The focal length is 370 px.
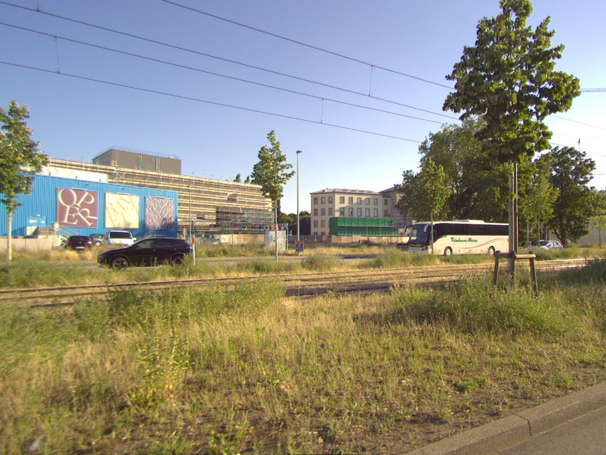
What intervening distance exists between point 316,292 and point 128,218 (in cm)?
4929

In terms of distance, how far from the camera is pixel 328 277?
40.2 feet

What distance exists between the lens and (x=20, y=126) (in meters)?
13.6

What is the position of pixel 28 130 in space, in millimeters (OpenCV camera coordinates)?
(-9919, -3371, 14274)

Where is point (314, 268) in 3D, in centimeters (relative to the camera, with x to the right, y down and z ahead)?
(49, 166, 1562)

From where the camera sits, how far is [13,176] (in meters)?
13.3

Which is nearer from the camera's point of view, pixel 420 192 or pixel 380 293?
pixel 380 293

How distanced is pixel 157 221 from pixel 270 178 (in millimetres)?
41373

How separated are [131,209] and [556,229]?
2780 inches

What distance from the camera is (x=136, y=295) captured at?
5.93 metres

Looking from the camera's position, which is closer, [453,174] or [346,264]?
[346,264]

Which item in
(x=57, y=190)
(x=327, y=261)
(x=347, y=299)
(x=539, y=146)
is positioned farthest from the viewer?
(x=57, y=190)

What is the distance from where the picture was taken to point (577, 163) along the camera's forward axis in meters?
54.0

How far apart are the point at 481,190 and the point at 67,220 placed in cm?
4939

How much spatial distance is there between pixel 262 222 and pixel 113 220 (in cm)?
2326

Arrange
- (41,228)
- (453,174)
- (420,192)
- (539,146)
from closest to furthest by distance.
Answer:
(539,146) < (420,192) < (41,228) < (453,174)

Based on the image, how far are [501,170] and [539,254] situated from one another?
2051 cm

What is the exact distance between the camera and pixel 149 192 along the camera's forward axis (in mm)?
54526

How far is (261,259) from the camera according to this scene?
15199mm

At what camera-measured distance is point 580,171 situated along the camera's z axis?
56.4 meters

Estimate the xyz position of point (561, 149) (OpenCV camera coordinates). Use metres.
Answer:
(42.10, -12.13, 58.00)

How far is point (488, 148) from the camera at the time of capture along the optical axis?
757 centimetres
